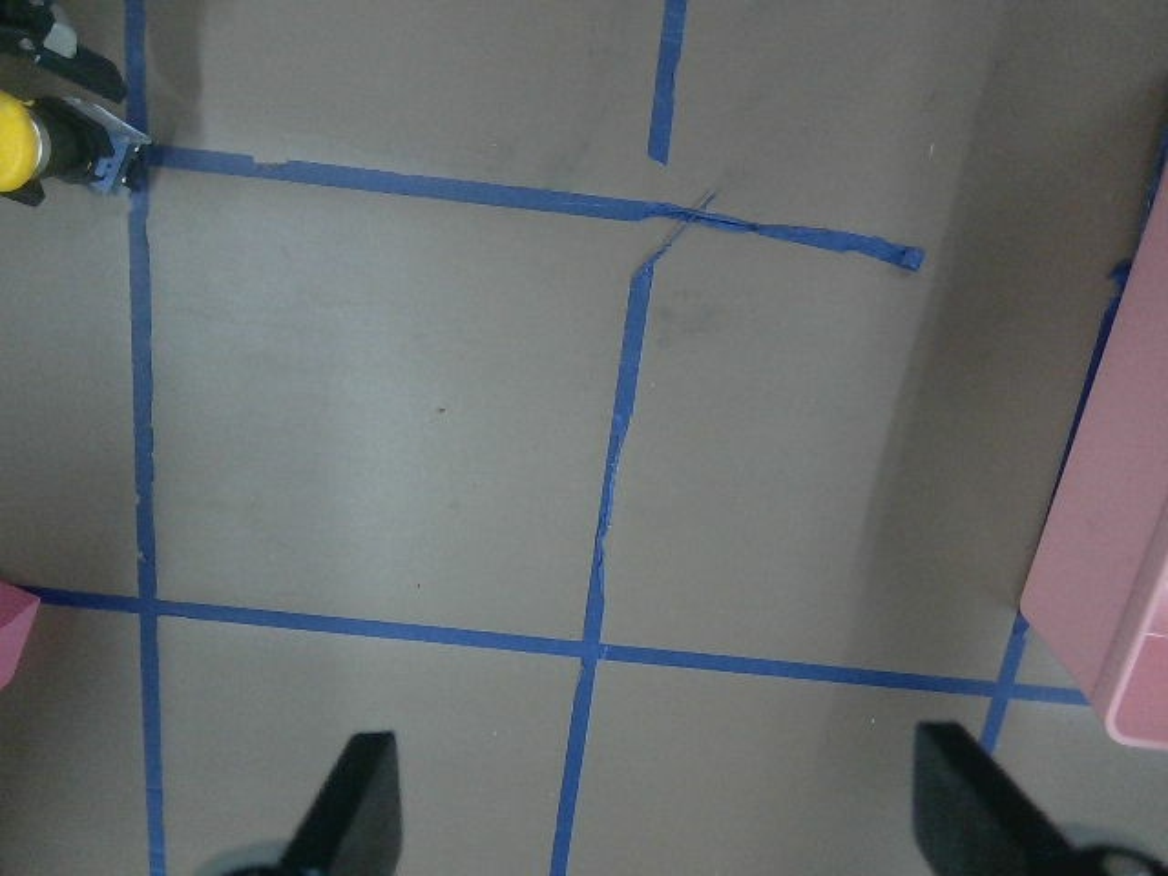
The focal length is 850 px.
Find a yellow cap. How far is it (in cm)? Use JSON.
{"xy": [19, 132], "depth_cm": 31.9}
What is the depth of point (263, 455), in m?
0.441
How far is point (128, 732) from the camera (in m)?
0.488
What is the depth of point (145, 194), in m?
0.404
